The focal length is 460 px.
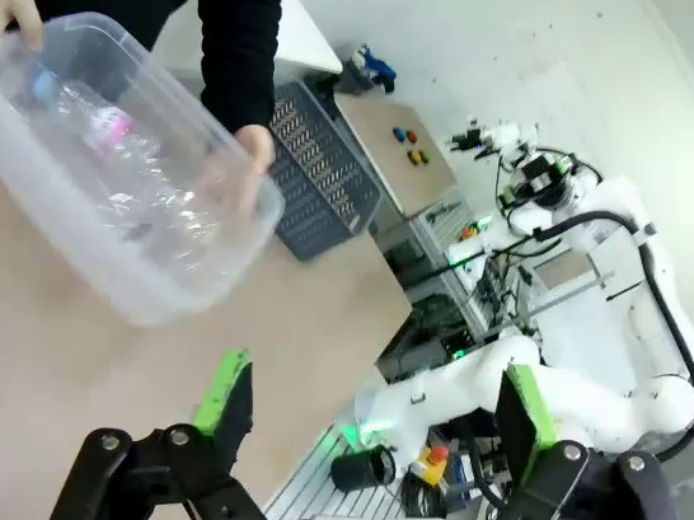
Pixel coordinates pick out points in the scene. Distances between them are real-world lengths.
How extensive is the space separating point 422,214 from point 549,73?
67.59 inches

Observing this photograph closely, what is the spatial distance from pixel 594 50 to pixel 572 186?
2382 millimetres

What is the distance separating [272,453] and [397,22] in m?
2.915

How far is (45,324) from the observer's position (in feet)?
1.360

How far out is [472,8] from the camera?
259.9 cm

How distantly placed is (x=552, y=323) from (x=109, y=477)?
6.698 feet

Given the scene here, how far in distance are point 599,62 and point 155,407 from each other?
9.936 ft

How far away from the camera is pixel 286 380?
66.6cm

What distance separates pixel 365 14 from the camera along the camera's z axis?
8.871 feet

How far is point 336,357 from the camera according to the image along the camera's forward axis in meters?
0.781

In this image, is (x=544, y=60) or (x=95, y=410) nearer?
(x=95, y=410)

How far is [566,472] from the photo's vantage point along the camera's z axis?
0.086m

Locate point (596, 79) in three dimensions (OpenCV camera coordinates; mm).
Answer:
(1589, -1145, 2482)

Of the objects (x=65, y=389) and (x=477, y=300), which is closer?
(x=65, y=389)

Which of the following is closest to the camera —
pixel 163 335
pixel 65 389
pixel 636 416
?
pixel 65 389

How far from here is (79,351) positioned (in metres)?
0.435

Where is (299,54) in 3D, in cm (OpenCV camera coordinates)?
(-13.6, -58.0, 121.0)

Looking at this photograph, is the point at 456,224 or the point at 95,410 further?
the point at 456,224

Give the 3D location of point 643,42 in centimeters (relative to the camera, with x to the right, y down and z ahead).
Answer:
(189.1, -138.0, 227.6)

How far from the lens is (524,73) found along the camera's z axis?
8.649 feet

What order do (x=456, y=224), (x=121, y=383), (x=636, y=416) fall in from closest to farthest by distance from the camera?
(x=121, y=383)
(x=636, y=416)
(x=456, y=224)

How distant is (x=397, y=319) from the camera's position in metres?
1.005

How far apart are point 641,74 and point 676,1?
57.1 centimetres
